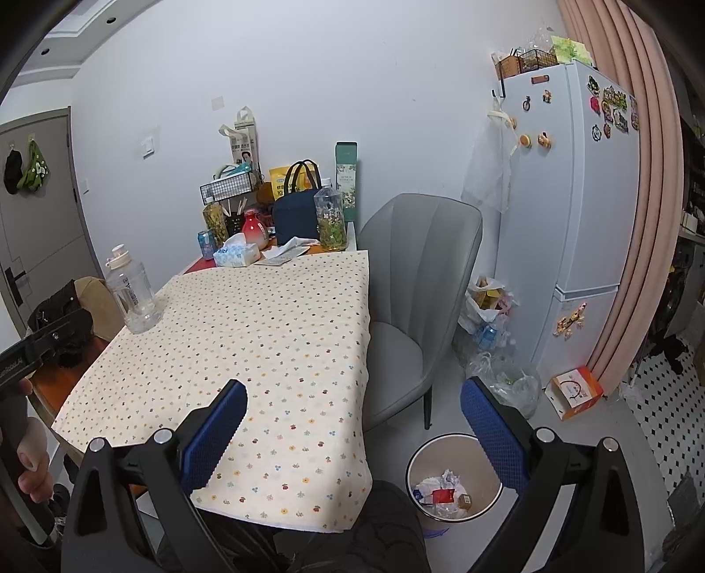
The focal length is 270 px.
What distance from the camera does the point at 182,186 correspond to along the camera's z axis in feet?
3.646

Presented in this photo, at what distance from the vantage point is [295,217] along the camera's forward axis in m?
0.881

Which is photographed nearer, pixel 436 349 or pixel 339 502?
pixel 339 502

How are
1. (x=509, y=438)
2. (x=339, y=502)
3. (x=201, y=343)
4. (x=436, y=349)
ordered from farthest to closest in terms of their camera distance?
1. (x=436, y=349)
2. (x=201, y=343)
3. (x=339, y=502)
4. (x=509, y=438)

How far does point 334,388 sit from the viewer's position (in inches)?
15.16

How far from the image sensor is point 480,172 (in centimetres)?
105.6

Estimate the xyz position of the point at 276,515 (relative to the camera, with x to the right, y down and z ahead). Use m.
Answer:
(-0.084, 0.236, 0.222)

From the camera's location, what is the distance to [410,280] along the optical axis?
2.899 feet

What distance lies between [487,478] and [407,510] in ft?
1.053

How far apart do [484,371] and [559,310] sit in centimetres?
40.6

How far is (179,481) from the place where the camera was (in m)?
0.051

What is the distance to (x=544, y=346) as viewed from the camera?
92.0 cm

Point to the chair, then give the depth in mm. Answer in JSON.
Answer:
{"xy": [418, 281], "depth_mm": 850}

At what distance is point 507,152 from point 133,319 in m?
1.494

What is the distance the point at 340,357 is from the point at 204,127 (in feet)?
4.223

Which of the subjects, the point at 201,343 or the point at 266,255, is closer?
the point at 201,343

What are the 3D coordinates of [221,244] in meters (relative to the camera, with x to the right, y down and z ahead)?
(-0.548, -0.243, 1.026)

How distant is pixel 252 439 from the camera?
0.312m

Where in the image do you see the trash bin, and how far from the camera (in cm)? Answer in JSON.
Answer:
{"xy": [454, 475], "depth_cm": 66.3}
